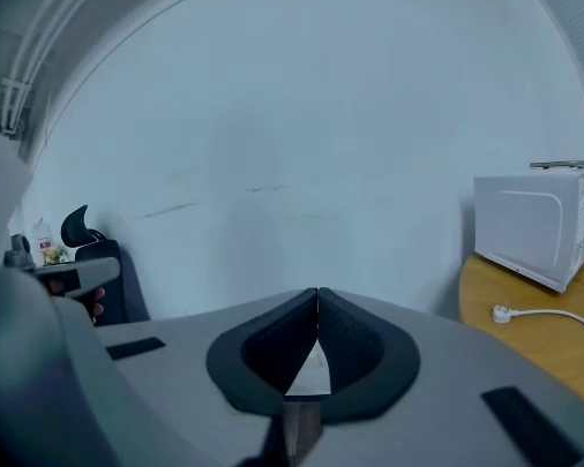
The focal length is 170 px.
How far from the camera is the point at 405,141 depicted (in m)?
0.383

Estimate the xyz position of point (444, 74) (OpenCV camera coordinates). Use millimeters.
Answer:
(481, -508, 286)

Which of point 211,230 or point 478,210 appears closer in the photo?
point 478,210

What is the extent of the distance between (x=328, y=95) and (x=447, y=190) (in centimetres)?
46.4

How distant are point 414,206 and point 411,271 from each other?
210 millimetres

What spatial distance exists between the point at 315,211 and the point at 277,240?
0.466 feet

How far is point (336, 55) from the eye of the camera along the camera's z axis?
1.143 ft

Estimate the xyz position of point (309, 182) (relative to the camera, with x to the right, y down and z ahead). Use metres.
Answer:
(0.047, -0.139, 0.463)

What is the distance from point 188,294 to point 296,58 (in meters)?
0.908

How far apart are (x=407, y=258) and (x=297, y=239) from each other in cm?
34.9

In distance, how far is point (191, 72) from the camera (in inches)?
17.12

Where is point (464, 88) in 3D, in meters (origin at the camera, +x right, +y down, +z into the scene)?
(0.562, -0.473, 0.281)

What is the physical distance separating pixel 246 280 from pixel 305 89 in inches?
24.38

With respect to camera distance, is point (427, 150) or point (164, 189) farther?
point (164, 189)

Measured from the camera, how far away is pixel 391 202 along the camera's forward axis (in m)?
0.436

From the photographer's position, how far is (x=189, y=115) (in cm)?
47.5

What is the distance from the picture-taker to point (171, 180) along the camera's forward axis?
542 mm

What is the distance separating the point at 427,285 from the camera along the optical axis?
1.576ft

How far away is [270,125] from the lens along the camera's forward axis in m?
0.440

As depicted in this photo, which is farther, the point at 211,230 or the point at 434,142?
the point at 211,230

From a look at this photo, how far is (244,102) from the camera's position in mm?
435
